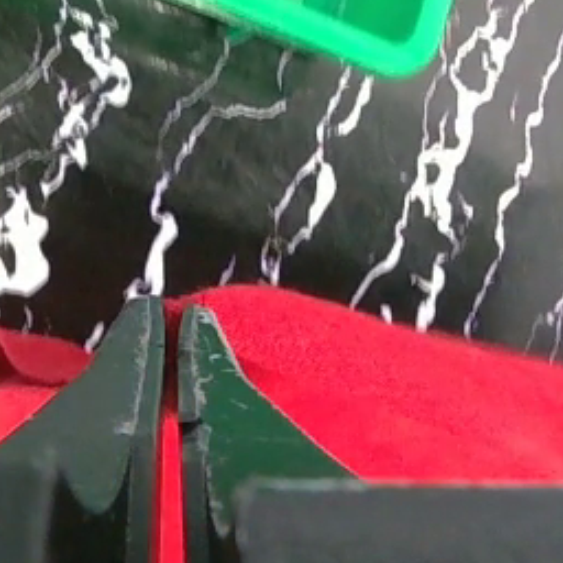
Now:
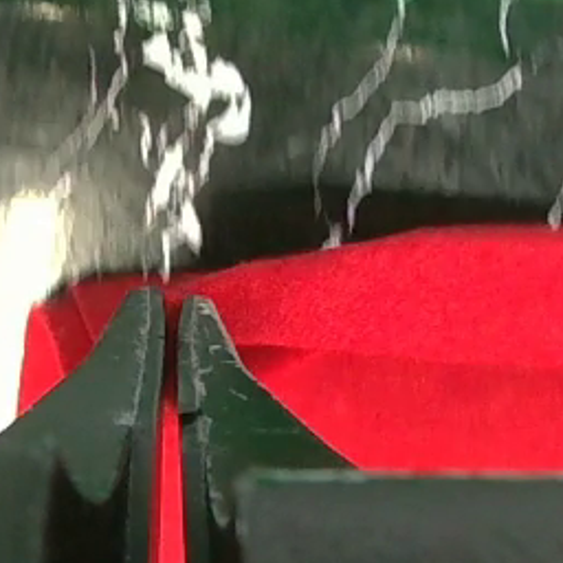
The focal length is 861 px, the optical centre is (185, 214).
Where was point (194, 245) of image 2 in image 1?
[80, 166]
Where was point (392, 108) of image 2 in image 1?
[211, 108]
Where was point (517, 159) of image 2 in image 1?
[275, 151]
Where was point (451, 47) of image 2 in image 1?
[251, 79]
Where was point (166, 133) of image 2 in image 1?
[76, 92]
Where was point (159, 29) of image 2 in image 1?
[83, 29]
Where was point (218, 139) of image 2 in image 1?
[108, 102]
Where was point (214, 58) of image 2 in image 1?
[113, 54]
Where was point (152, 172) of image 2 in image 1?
[63, 115]
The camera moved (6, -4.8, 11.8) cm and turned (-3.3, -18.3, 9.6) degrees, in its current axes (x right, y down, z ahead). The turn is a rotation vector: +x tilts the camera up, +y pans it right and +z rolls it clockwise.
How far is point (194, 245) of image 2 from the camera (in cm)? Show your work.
Match in image 1: (80, 166)
Lens distortion: small
Without the rotation = (80, 166) rotated by (3.3, 18.3, -9.6) degrees = (346, 110)
Parallax in x = 346 - 194 = 152 px
Pixels from centre = 346 - 185 = 161 px
Depth = (focal length * move right - pixels from centre * move ahead) / parallax = (861 * 6 - 161 * 11.8) / 152 = (5166 - 1899.8) / 152 = 3266.2 / 152 = 21.5 cm
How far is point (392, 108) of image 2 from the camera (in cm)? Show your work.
Match in image 1: (211, 108)
Lens distortion: small
Without the rotation = (211, 108) rotated by (3.3, 18.3, -9.6) degrees = (475, 22)
Parallax in y = 22 - 108 = -86 px
Pixels from centre = 22 - 214 = -192 px
Depth = (focal length * move down - pixels from centre * move ahead) / parallax = (861 * (-4.8) - (-192) * 11.8) / (-86) = (-4132.8 - (-2265.6)) / (-86) = -1867.2 / (-86) = 21.7 cm
